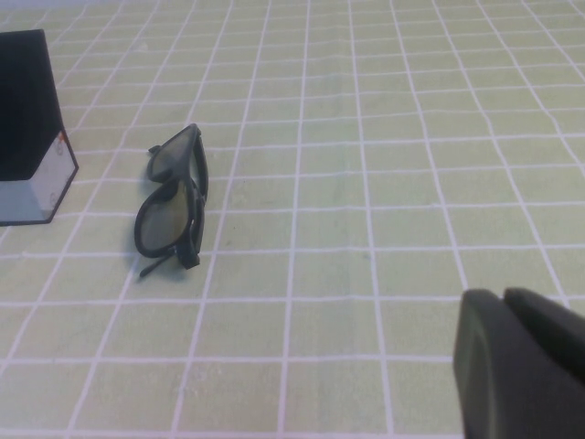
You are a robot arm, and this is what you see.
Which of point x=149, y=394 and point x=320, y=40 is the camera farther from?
point x=320, y=40

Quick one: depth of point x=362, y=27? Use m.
0.611 m

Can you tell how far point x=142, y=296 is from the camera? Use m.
0.325 m

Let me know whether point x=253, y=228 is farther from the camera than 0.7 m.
nope

